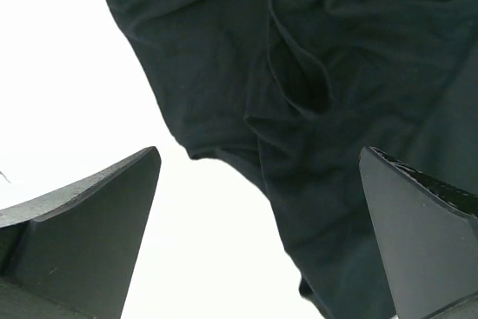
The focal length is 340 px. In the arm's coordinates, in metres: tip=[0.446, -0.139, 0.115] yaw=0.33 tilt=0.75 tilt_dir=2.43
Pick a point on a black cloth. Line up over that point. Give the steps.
Black cloth: at (289, 53)
Spot straight below the gripper: (315, 111)
Offset right in the picture ≈ -0.019 m
Offset up in the picture ≈ 0.038 m
Picture right, in the arm's axes = (cos(yaw), sin(yaw)) = (cos(0.33), sin(0.33)) = (0.946, 0.324)
Picture up, in the arm's axes = (-sin(yaw), cos(yaw)) = (-0.324, 0.946)
Move = offset right × picture right + offset up × picture up = -0.019 × (0.946, 0.324) + 0.038 × (-0.324, 0.946) = (-0.030, 0.030) m
Target = tip + move = (0.446, -0.139) + (-0.030, 0.030) = (0.416, -0.109) m
Length of the move = √((-0.030)² + 0.030²) = 0.042 m
Lined up before the move (within 0.02 m)? 0.042 ≥ 0.02, so no
